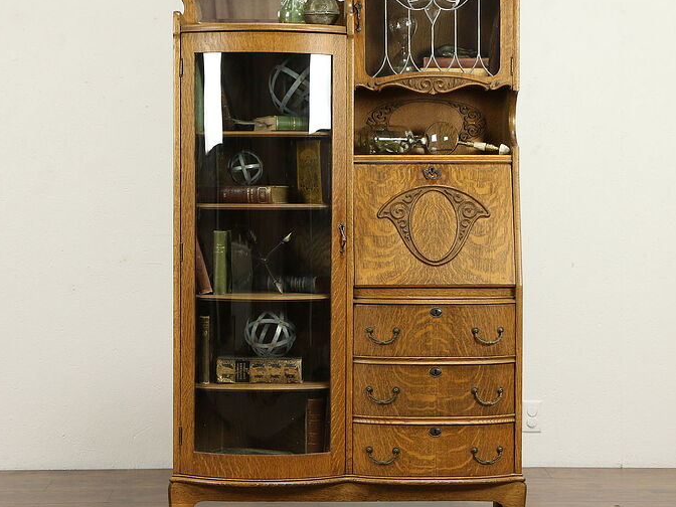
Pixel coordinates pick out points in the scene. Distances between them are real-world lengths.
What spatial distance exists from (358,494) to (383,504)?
20.3 inches

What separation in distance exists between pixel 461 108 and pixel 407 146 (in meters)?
0.28

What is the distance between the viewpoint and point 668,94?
3612mm

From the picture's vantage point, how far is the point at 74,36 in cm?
353

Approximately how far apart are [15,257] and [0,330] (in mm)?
285

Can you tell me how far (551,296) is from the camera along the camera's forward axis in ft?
12.0

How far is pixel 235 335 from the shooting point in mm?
2773

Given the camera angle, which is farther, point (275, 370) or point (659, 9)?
point (659, 9)

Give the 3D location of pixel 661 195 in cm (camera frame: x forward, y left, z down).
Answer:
(364, -126, -22)

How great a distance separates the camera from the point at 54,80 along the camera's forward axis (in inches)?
139

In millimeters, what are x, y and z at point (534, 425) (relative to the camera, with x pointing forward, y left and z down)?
(3667, -765, 667)

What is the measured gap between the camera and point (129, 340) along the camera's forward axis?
142 inches

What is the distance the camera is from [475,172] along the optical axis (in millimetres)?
2732

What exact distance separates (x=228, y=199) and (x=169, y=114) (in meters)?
0.96

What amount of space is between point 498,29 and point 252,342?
1.18 m

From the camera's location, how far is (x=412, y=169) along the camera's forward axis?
2.73 m

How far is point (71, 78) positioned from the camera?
139 inches

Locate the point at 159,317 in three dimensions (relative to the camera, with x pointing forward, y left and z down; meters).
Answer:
(3.60, 0.68, 0.24)

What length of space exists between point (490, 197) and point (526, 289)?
99 centimetres

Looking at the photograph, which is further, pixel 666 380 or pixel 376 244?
pixel 666 380

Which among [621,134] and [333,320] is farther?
[621,134]
